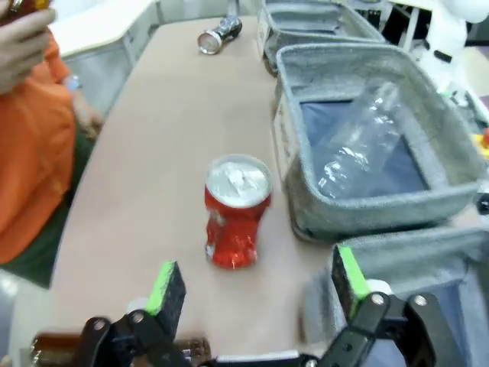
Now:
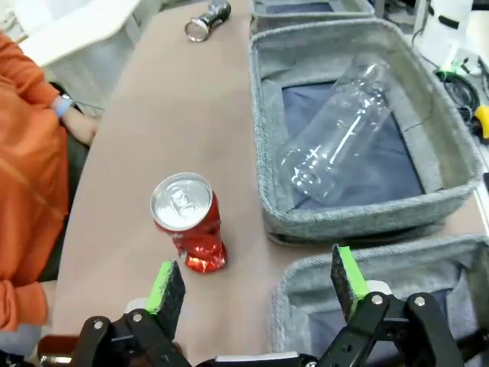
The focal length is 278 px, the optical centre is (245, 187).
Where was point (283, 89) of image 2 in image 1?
[300, 103]
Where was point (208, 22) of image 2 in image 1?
[222, 35]
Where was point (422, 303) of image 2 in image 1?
on the gripper
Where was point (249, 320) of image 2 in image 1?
[281, 319]
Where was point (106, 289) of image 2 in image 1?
[114, 288]
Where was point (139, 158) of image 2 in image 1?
[153, 155]
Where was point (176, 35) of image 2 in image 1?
[187, 46]
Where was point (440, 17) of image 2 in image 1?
[435, 52]
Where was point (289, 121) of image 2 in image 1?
[308, 132]
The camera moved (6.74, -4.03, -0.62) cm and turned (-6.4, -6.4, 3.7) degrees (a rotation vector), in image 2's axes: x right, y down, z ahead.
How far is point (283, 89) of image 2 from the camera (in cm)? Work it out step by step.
In image 1: (300, 103)
Lens distortion: too large to triangulate
Depth by eye ≈ 41.1 cm
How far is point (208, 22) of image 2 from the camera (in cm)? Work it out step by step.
In image 1: (222, 35)
Lens distortion: too large to triangulate
Depth by eye ≈ 52.4 cm
